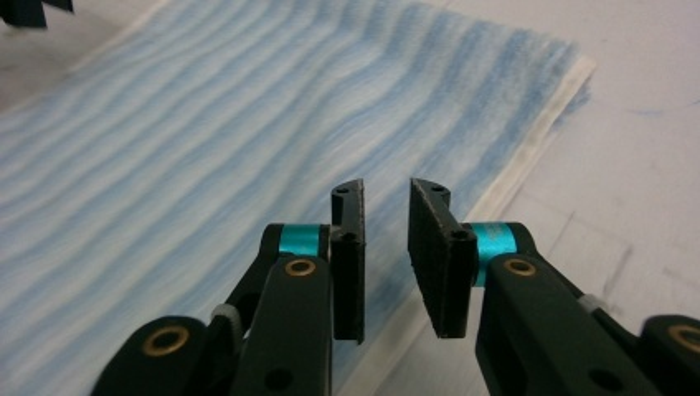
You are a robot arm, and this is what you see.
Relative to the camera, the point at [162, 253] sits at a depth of 15 cm.
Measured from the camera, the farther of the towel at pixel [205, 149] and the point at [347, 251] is the towel at pixel [205, 149].
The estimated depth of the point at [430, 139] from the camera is 16 cm.
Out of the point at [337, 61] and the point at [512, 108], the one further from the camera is the point at [337, 61].
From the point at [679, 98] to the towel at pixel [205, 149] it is 21 cm.
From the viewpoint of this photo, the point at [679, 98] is 15 cm away.
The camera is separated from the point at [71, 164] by 19 cm.
